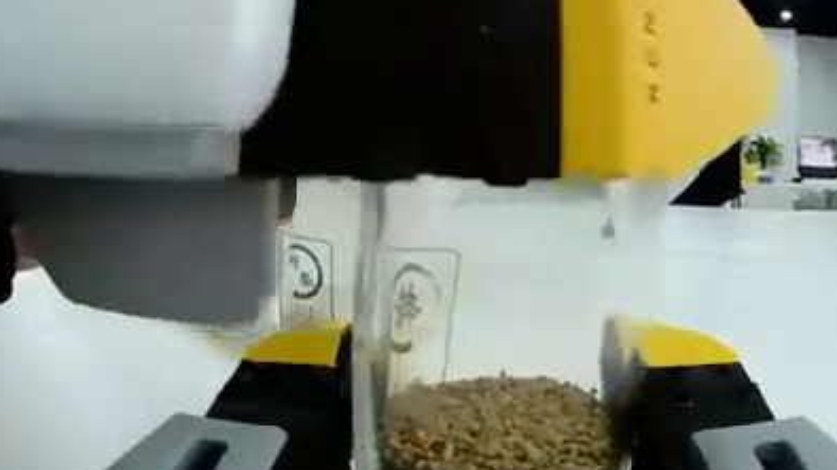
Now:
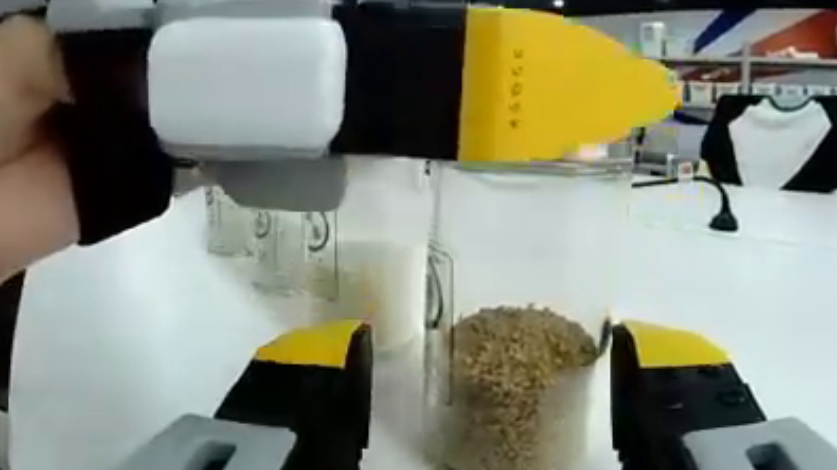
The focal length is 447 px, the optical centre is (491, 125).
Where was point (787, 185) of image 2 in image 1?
[676, 200]
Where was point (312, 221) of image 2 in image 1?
[299, 264]
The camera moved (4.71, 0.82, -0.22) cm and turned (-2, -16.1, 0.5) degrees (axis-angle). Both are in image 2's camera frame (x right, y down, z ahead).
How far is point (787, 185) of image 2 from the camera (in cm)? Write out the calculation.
Match in image 1: (676, 200)
Lens distortion: too large to triangulate
Depth ≈ 94.2 cm
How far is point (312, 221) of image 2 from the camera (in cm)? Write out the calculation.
Match in image 1: (299, 264)
Lens distortion: too large to triangulate
Depth ≈ 16.8 cm
